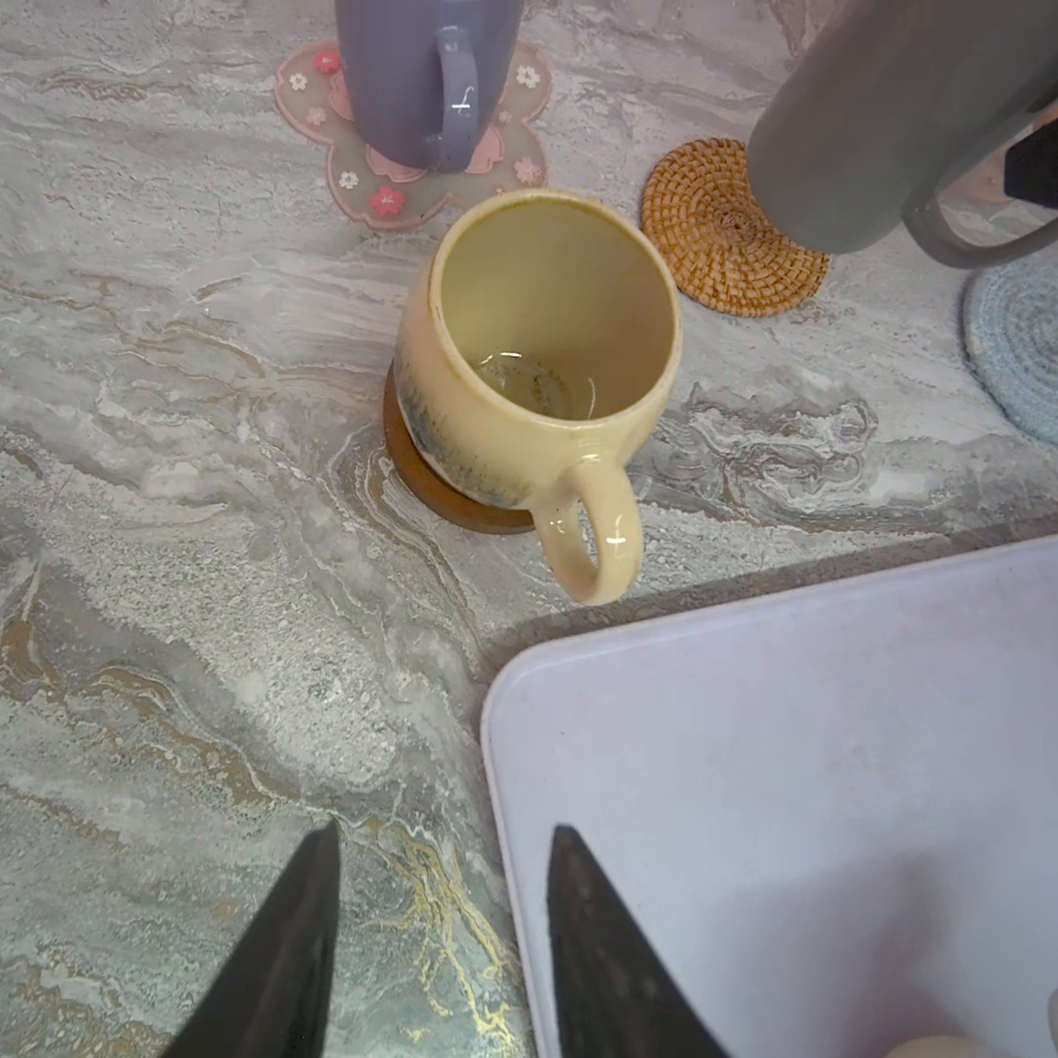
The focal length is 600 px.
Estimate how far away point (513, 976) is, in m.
0.227
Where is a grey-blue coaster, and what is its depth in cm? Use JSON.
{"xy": [1046, 339], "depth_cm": 33.0}
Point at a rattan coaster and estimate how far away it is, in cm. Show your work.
Pixel: (741, 270)
Edges: (667, 156), (783, 311)
Apparent span = √((783 - 667)² + (311 - 156)²) = 194 px
Actual span ≈ 10.5 cm
Depth = focal length × actual span / apparent span = 600 × 10.5 / 194 = 32.5 cm
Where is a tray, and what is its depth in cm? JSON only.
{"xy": [923, 791], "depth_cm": 26.1}
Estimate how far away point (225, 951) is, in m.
0.219
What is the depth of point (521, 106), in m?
0.337
